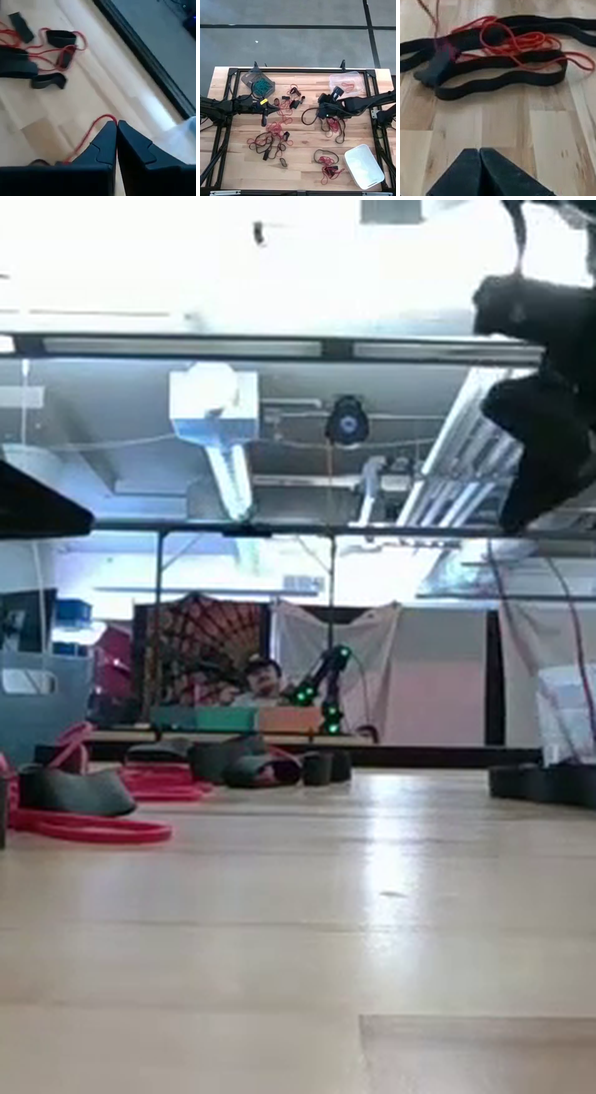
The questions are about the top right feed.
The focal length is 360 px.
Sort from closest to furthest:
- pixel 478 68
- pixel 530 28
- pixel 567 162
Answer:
pixel 567 162
pixel 478 68
pixel 530 28

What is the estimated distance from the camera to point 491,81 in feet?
1.20

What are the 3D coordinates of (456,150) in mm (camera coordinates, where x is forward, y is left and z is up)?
(300, 35, -44)

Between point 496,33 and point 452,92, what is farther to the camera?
point 496,33

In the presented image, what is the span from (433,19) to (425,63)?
124mm

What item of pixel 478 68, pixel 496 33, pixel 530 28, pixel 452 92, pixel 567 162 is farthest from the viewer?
pixel 530 28

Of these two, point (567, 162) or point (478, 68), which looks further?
point (478, 68)

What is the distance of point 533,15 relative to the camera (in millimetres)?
490

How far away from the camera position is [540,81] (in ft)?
1.24

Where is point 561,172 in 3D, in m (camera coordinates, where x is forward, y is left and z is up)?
(0.285, -0.047, -0.057)

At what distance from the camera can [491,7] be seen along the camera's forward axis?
1.788 ft

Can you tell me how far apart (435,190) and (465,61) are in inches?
12.69

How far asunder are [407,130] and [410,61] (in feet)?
0.35

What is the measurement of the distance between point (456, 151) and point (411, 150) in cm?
3.9

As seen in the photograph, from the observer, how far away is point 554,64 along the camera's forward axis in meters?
0.41

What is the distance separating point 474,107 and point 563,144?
9.0cm

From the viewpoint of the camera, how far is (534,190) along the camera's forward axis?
3.07 inches

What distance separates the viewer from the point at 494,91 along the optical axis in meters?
0.37

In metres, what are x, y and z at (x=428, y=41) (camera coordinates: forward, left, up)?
(0.421, 0.084, 0.067)

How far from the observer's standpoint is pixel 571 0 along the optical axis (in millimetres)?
563

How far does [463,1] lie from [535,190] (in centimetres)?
51.6

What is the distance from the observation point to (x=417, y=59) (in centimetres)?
40.0
